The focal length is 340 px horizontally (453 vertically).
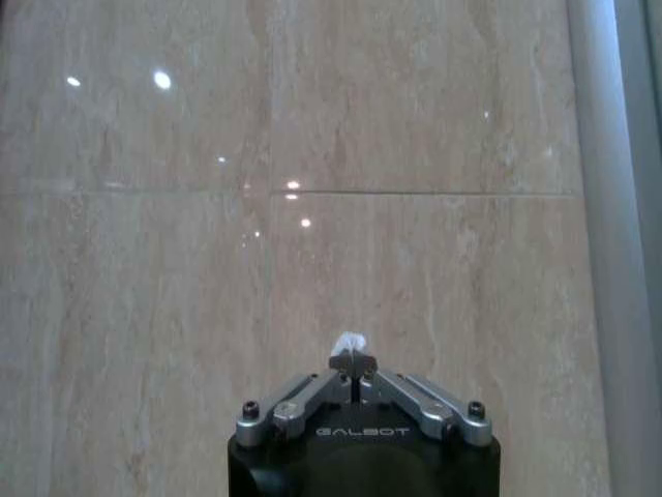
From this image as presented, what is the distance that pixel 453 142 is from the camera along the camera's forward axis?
28.2 cm

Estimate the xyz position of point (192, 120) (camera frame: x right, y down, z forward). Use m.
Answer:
(-0.124, -0.086, 0.288)

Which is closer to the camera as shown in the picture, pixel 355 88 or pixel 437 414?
pixel 437 414

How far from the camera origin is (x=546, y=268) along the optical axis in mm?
266

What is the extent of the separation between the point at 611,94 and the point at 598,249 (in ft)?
0.30

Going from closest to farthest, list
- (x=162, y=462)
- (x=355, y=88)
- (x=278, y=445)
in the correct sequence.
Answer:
(x=278, y=445) → (x=162, y=462) → (x=355, y=88)

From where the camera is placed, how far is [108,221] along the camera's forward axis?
0.905 ft

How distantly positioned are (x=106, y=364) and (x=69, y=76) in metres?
0.20

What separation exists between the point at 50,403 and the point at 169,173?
161 mm

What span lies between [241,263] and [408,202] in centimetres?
14.1

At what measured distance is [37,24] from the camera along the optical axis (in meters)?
0.30

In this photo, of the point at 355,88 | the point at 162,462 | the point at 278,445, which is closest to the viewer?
the point at 278,445

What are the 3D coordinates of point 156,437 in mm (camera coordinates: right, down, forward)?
(-136, 105, 250)

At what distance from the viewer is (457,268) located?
0.876 feet

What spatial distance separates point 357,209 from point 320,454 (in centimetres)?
17.8

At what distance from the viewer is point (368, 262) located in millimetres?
268

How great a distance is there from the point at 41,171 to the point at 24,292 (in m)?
0.08

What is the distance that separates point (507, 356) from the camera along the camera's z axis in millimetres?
257

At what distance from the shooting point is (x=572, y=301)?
0.26m

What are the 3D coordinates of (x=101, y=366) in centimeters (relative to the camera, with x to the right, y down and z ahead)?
(-18.4, 6.7, 25.9)

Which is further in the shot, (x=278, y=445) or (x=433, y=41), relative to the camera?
(x=433, y=41)

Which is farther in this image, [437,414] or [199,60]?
[199,60]

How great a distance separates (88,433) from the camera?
251 millimetres
